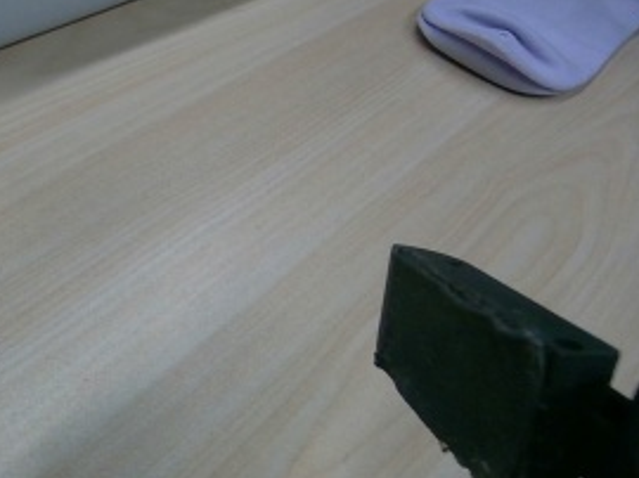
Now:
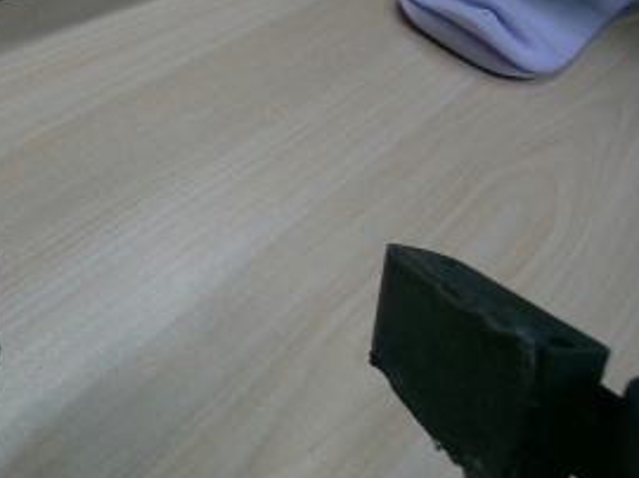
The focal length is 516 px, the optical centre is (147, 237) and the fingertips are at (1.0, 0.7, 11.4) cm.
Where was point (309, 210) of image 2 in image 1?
[336, 228]
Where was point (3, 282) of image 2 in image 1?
[48, 301]
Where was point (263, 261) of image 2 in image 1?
[294, 278]
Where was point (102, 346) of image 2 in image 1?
[144, 360]
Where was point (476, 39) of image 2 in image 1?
[496, 59]
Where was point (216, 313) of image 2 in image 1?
[250, 328]
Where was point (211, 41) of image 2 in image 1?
[237, 69]
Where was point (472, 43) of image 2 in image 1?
[491, 64]
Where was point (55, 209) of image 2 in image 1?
[95, 231]
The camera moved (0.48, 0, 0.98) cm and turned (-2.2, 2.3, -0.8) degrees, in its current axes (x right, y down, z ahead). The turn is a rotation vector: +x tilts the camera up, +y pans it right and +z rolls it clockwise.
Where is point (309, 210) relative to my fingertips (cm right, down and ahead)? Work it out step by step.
Same point in image 1: (336, 228)
Lens distortion: small
Without the rotation = (336, 228) rotated by (2.2, -2.3, 0.8) degrees = (313, 211)
Parallax in x = 313 - 309 = 4 px, too small to triangulate
Depth by eye ≈ 18.0 cm
Right of the camera = (x - centre x) · depth / focal length = (309 - 147) · 18.0 / 516 = 5.7 cm
Down from the camera = (y - centre y) · depth / focal length = (210 - 237) · 18.0 / 516 = -0.9 cm
Offset = (right, down, depth) - fingertips = (5.7, -0.9, 18.0) - (1.0, 0.7, 11.4) = (4.7, -1.6, 6.6) cm
Would the fingertips close on that exact spot? no
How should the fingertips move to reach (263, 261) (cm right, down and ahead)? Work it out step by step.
Same point in image 1: (294, 278)
Lens distortion: small
Without the rotation = (294, 278) rotated by (2.2, -2.3, 0.8) degrees = (271, 260)
Parallax in x = 271 - 263 = 8 px, too small to triangulate
Depth by eye ≈ 16.5 cm
Right of the camera = (x - centre x) · depth / focal length = (263 - 147) · 16.5 / 516 = 3.7 cm
Down from the camera = (y - centre y) · depth / focal length = (261 - 237) · 16.5 / 516 = 0.8 cm
Offset = (right, down, depth) - fingertips = (3.7, 0.8, 16.5) - (1.0, 0.7, 11.4) = (2.7, 0.1, 5.1) cm
Would the fingertips close on that exact spot? no
